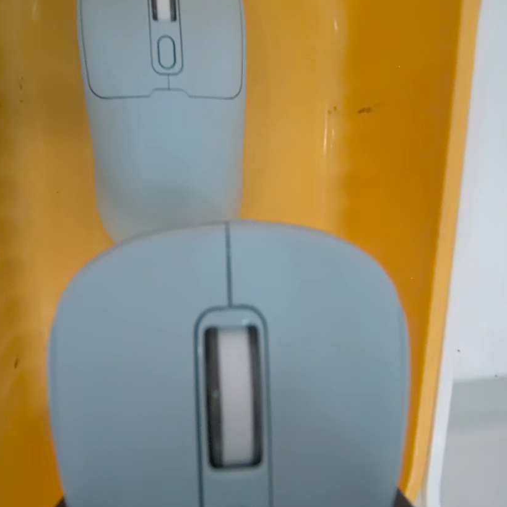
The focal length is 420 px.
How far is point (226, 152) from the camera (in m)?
0.150
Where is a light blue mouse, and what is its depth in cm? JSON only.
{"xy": [161, 16], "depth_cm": 13.2}
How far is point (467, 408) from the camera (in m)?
0.235
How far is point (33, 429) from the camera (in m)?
0.181
